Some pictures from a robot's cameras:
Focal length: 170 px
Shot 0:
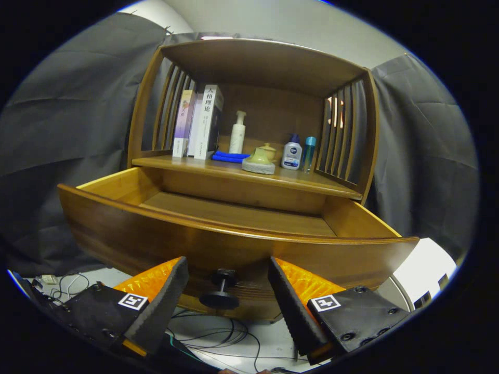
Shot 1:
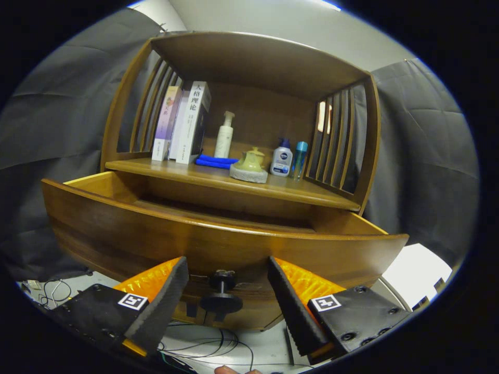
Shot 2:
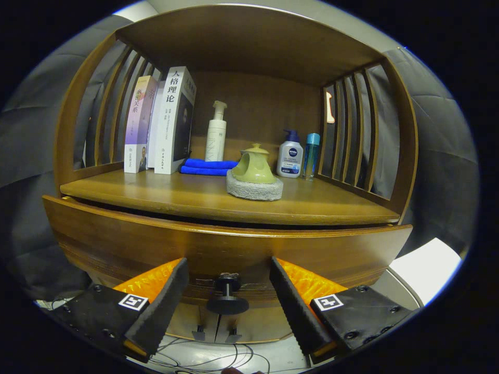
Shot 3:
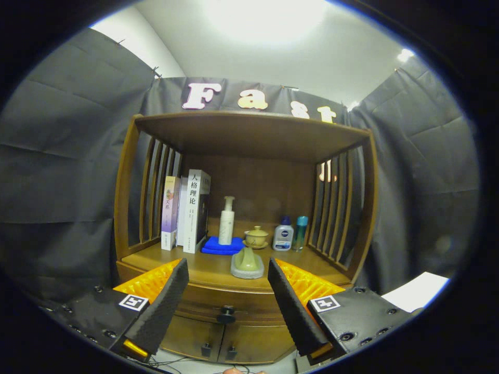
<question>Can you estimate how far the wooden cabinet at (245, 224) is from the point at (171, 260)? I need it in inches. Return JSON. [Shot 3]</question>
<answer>{"answer_in": 13.0}</answer>
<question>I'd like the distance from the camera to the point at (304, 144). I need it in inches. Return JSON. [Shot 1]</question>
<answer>{"answer_in": 20.4}</answer>
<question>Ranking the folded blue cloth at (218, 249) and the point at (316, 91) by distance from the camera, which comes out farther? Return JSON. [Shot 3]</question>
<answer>{"answer": "point at (316, 91)"}</answer>
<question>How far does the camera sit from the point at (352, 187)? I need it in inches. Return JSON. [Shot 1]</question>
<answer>{"answer_in": 37.3}</answer>
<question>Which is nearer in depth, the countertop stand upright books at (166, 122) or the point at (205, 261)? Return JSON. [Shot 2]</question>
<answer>{"answer": "point at (205, 261)"}</answer>
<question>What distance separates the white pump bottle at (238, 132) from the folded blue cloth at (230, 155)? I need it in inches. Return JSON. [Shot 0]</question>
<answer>{"answer_in": 4.2}</answer>
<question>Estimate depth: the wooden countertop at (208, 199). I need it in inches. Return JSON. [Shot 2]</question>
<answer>{"answer_in": 7.1}</answer>
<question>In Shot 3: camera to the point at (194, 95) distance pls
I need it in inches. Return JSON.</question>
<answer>{"answer_in": 44.6}</answer>
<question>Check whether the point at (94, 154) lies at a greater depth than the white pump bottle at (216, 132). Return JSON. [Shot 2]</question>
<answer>{"answer": false}</answer>
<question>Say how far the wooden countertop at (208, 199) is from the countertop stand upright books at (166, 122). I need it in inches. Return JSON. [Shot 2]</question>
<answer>{"answer_in": 8.0}</answer>
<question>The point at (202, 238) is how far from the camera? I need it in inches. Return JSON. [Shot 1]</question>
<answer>{"answer_in": 5.0}</answer>
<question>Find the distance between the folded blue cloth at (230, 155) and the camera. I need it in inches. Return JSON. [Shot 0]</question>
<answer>{"answer_in": 19.2}</answer>
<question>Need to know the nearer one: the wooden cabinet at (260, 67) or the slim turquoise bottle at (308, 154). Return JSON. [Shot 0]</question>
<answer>{"answer": "wooden cabinet"}</answer>
